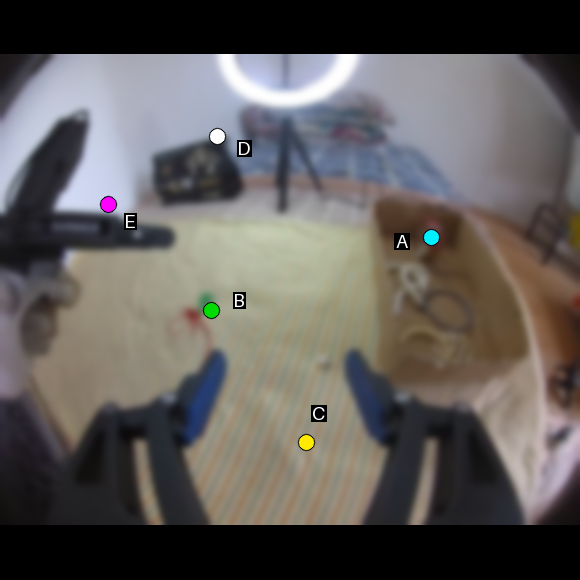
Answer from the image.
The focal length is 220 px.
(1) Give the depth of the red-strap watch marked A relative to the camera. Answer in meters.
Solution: 0.240
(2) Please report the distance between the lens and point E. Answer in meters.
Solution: 0.447
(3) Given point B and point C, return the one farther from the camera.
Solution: point B
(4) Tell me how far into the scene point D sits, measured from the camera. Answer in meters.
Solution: 0.805
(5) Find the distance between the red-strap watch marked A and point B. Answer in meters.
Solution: 0.295
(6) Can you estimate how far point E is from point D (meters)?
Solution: 0.625
